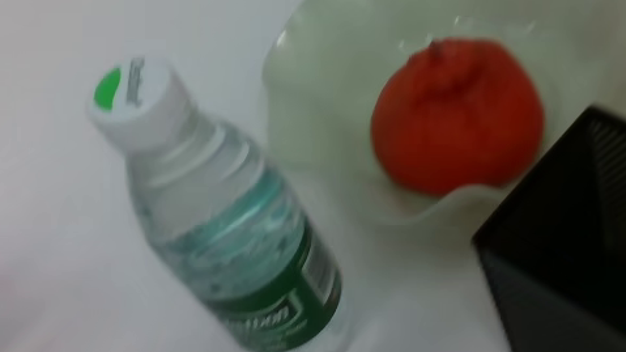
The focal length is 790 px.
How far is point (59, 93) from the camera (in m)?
0.578
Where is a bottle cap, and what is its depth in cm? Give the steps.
Pixel: (140, 106)
Edges: (102, 131), (178, 78)
Size in pixels = sqrt((178 - 102)^2 + (131 - 78)^2) = 93 px
Actual size: about 3.1 cm
Distance = focal length * actual size / size in pixels = 790 * 3.1 / 93 = 26.3 cm
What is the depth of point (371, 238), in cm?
41.4
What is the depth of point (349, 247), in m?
0.414
